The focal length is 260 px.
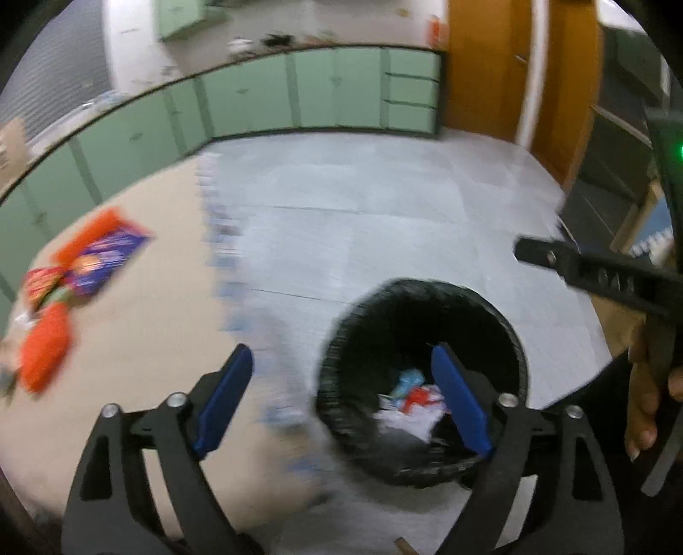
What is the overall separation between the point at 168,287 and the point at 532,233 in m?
1.39

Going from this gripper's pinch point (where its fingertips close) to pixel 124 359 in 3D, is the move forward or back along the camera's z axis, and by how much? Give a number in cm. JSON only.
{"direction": "forward", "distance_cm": 2.2}

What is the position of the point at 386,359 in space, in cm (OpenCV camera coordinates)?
(8.8, 16.3, 52.0)

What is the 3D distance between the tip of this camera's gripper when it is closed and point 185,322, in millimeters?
131

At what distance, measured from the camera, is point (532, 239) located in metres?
0.13

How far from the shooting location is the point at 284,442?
130 millimetres

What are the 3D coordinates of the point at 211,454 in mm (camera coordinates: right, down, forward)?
(-79, 105, 117)

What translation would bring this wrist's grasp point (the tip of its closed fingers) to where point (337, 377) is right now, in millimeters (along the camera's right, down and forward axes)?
(-9, 106, 233)

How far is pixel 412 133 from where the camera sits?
5.951 feet

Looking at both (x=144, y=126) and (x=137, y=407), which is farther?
(x=144, y=126)

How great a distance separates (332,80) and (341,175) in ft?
3.19

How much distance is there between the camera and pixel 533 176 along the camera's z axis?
150.2cm

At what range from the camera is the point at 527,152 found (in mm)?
1887

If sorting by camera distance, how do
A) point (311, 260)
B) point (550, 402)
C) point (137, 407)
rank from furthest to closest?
point (311, 260), point (550, 402), point (137, 407)

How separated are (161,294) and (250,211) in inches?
42.70

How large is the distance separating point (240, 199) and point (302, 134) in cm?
105.8

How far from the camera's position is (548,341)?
662 mm

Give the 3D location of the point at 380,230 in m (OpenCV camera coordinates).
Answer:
(0.149, -0.198, 1.040)

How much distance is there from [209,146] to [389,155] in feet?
5.70

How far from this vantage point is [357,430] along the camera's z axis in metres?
0.33

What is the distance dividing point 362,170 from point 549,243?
1424 mm

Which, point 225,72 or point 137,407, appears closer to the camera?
point 137,407

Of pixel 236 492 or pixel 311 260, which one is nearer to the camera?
pixel 236 492

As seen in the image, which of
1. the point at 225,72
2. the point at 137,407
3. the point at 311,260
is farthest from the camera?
the point at 225,72

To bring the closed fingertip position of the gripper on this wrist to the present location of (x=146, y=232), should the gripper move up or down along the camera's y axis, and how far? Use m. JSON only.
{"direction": "up", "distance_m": 0.096}

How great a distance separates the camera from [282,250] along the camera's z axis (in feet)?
3.22

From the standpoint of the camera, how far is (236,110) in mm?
1855
